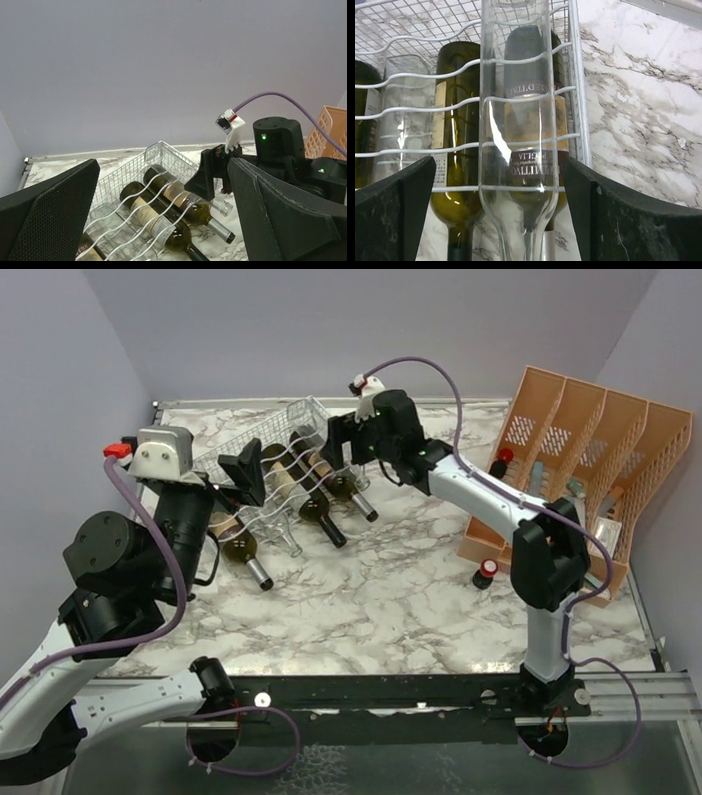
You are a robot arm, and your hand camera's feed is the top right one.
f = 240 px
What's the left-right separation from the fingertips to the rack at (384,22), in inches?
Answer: 8.8 inches left
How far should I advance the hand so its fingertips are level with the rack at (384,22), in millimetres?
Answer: Roughly 355 millimetres
